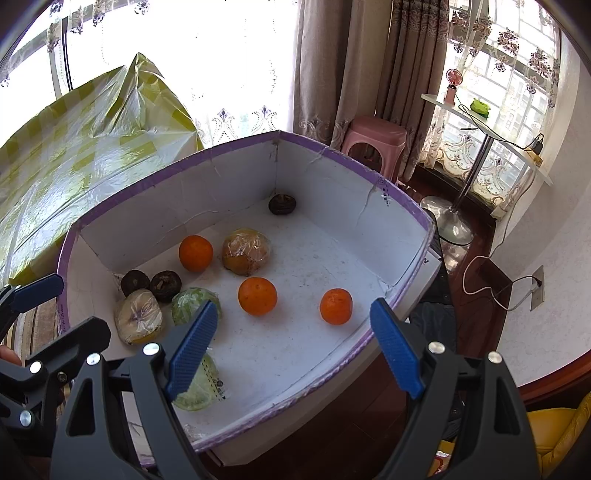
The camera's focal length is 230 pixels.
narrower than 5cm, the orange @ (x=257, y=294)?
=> yep
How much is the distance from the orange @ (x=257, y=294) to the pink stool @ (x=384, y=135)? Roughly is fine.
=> 100cm
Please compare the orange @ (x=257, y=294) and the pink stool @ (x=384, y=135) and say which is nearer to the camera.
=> the orange
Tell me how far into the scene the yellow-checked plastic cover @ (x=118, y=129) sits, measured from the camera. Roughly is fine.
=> 32cm
